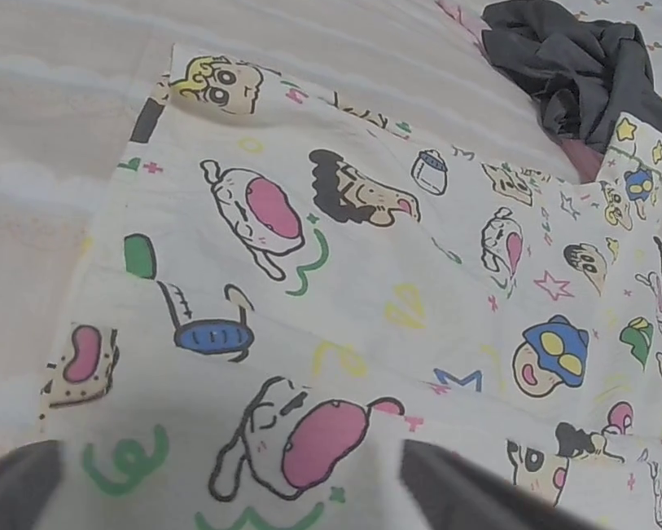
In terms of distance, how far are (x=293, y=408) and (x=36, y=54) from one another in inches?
8.09

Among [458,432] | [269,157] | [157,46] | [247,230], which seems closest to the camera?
[458,432]

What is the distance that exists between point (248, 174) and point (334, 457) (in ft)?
0.387

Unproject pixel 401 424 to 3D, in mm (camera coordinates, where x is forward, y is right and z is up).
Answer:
(128, 23, -48)

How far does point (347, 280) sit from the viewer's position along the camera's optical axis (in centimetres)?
17.0

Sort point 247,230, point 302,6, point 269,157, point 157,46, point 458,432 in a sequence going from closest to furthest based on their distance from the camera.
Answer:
point 458,432 → point 247,230 → point 269,157 → point 157,46 → point 302,6

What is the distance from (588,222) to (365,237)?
0.768 feet

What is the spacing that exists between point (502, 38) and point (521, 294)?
412 mm

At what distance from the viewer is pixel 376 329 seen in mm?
162

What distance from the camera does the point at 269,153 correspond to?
189mm

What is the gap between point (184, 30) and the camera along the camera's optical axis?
229mm

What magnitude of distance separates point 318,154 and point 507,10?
24.35 inches

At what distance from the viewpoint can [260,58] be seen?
24.8 cm

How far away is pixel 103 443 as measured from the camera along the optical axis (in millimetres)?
84

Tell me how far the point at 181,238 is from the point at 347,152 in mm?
106

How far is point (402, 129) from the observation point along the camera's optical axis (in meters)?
0.254

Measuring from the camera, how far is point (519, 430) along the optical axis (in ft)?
0.510

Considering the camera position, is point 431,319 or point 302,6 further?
point 302,6

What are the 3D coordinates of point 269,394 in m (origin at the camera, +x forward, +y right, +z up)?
(0.107, -0.015, -0.034)

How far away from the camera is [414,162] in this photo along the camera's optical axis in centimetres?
24.6

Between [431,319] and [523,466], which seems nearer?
[523,466]

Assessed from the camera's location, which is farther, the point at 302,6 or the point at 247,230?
the point at 302,6

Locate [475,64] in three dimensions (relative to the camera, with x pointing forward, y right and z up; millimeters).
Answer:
(459, 175, 224)
